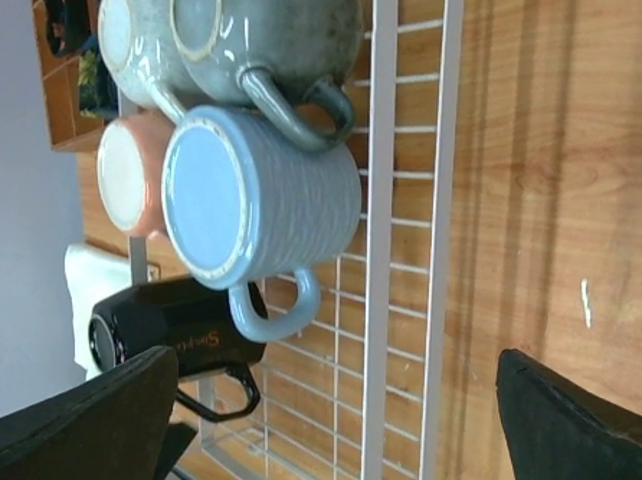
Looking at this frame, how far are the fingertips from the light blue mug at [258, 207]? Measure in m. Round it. I'd put it at 0.16 meters.
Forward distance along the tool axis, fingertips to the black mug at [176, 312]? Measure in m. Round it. Something like 0.16 meters.
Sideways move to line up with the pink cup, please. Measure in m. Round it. Roughly 0.14 meters to the left for the pink cup.
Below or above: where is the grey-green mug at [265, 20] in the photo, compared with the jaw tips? The grey-green mug at [265, 20] appears above the jaw tips in the photo.
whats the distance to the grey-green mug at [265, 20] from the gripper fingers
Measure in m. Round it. Something like 0.20 meters.
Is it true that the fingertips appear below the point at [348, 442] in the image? No.
